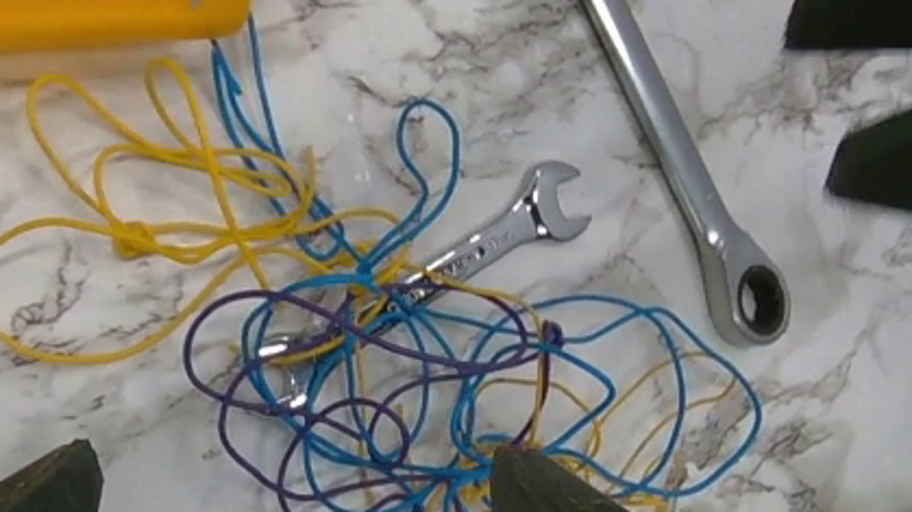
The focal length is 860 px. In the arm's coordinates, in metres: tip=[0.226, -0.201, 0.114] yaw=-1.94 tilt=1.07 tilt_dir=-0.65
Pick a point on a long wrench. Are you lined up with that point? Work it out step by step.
Long wrench: at (647, 72)
Where the gripper would land if it went straight down: (154, 473)
Error right in the image ≈ 0.183 m
Error up in the image ≈ 0.150 m
Image right, in the arm's axes = (cos(yaw), sin(yaw)) = (cos(-1.94), sin(-1.94)) = (-0.361, -0.933)
Image up, in the arm's axes = (-sin(yaw), cos(yaw)) = (0.933, -0.361)
Move = error right × image right + error up × image up = 0.183 × (-0.361, -0.933) + 0.150 × (0.933, -0.361) = (0.074, -0.225) m
New position = tip + move = (0.226, -0.201) + (0.074, -0.225) = (0.300, -0.426) m
Distance to move = √(0.074² + (-0.225)²) = 0.237 m
Lined up (within 0.02 m)? 0.237 ≥ 0.02, so no
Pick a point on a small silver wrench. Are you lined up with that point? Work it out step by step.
Small silver wrench: at (486, 245)
Where the gripper would land if it went straight down: (154, 473)
Error right in the image ≈ 0.111 m
Error up in the image ≈ 0.076 m
Image right, in the arm's axes = (cos(yaw), sin(yaw)) = (cos(-1.94), sin(-1.94)) = (-0.361, -0.933)
Image up, in the arm's axes = (-sin(yaw), cos(yaw)) = (0.933, -0.361)
Move = error right × image right + error up × image up = 0.111 × (-0.361, -0.933) + 0.076 × (0.933, -0.361) = (0.031, -0.131) m
New position = tip + move = (0.226, -0.201) + (0.031, -0.131) = (0.257, -0.332) m
Distance to move = √(0.031² + (-0.131)²) = 0.135 m
Lined up (within 0.02 m)? 0.135 ≥ 0.02, so no
